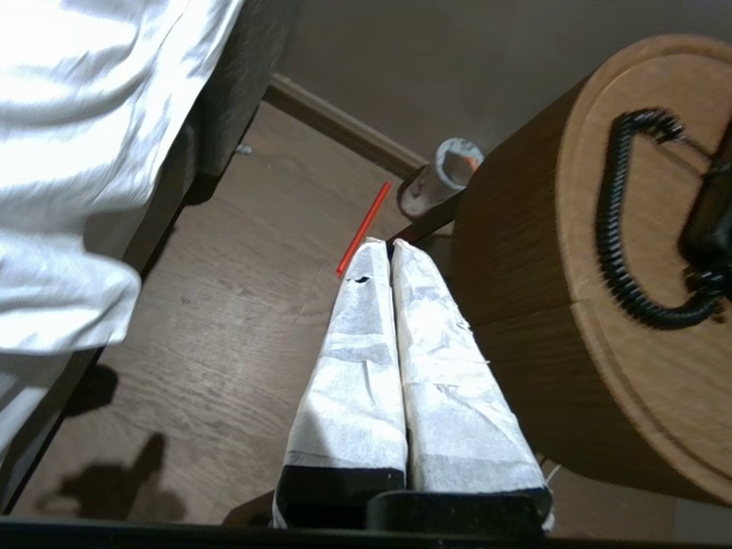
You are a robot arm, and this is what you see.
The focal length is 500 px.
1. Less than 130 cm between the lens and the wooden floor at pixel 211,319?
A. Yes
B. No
A
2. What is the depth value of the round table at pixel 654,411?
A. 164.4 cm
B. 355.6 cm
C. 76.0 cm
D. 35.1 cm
D
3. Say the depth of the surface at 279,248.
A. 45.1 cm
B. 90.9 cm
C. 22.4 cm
B
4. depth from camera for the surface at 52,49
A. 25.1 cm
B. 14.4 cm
A
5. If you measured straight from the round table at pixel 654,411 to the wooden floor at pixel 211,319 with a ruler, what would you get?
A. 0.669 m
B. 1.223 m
A
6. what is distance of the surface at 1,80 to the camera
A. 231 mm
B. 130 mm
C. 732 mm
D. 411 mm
A
